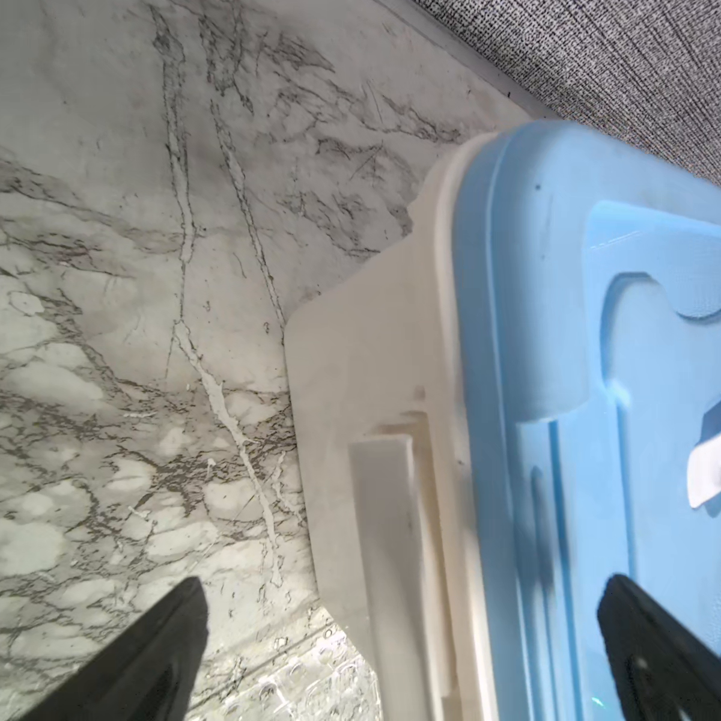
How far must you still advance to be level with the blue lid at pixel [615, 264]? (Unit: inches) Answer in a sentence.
Depth-wise, along the approach, the blue lid at pixel [615, 264] lies in front of the fingers by 2.3 in.

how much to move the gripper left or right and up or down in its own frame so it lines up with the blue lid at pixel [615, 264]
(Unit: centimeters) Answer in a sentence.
To line the gripper up with the blue lid at pixel [615, 264] in its own frame, it should move 6.6 cm right and 6.0 cm up.

